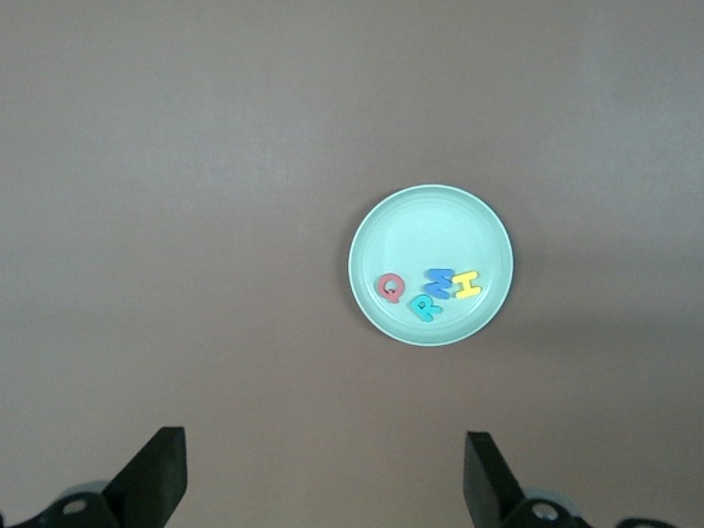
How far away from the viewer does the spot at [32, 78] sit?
It's 60.4cm away.
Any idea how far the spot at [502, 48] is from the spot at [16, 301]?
Straight line: 71.5cm.
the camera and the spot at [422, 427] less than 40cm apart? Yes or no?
No
